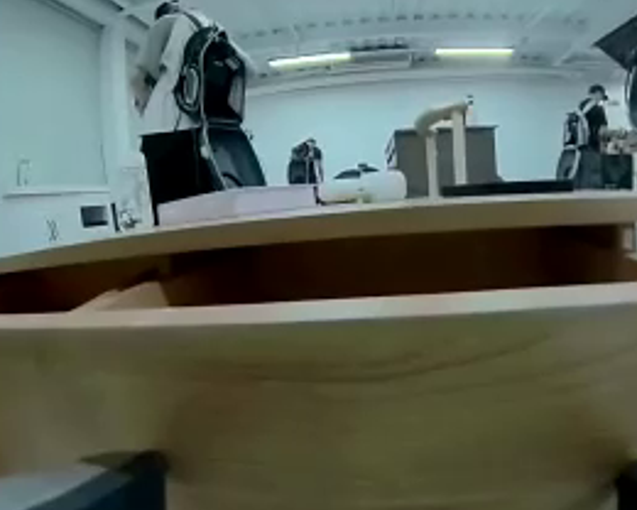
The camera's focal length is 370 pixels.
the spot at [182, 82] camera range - 1.544 m
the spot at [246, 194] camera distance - 0.526 m
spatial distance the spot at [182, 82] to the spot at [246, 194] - 1.311 m
